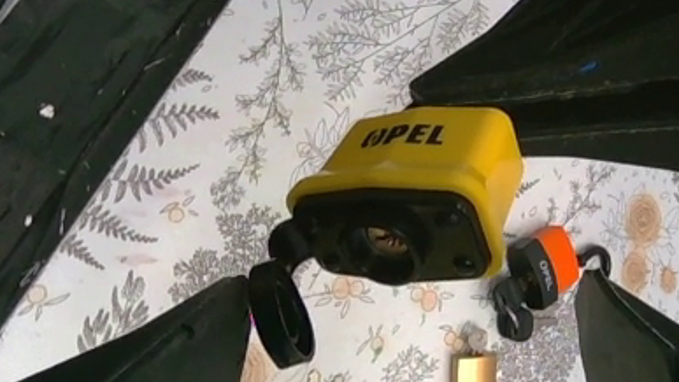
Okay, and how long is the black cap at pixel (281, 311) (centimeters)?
That's around 2.3cm.

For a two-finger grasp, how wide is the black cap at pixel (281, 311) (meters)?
Probably around 0.012m.

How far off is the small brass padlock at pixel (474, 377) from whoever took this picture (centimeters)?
43.1cm or so.

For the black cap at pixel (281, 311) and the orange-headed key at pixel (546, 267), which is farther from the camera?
The farther one is the orange-headed key.

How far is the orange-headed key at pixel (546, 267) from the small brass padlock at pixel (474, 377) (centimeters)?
Straight line: 8.4cm.

